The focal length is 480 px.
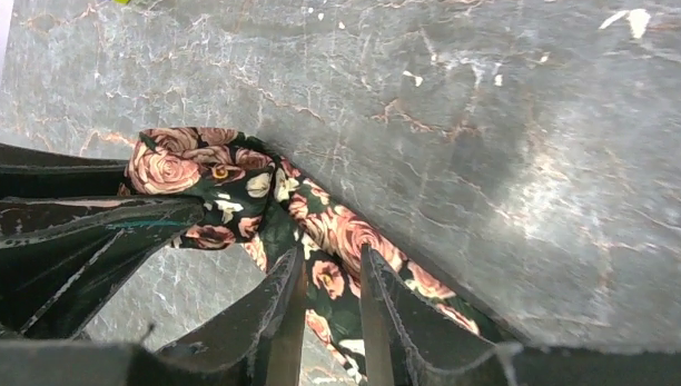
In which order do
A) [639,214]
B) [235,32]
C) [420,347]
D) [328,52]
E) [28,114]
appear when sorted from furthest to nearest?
[28,114], [235,32], [328,52], [639,214], [420,347]

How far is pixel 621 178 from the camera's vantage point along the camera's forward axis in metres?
0.142

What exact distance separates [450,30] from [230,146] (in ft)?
0.338

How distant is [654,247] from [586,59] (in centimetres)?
5.9

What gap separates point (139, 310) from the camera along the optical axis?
0.319m

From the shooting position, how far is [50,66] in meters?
0.409

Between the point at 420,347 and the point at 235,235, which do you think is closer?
the point at 420,347

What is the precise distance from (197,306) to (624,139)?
0.229m

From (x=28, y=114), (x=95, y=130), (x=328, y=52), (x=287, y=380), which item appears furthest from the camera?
(x=28, y=114)

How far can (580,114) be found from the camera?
0.488ft

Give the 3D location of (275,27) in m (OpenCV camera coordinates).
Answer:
(-0.031, -0.080, 0.234)

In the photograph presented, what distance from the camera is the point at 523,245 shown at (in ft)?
0.524

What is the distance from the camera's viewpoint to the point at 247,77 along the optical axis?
24.7cm

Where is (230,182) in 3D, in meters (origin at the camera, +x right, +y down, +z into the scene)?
(-0.046, -0.004, 0.201)

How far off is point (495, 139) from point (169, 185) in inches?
4.81

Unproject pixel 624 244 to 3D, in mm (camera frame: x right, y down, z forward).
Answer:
(84, 15, 141)

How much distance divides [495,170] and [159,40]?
23.0cm

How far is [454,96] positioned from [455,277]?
6.6cm

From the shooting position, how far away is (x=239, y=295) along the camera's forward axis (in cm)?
25.3

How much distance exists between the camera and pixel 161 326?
0.990ft

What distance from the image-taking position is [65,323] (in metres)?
0.176

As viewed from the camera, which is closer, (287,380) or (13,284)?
(287,380)

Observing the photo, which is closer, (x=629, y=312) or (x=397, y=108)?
(x=629, y=312)
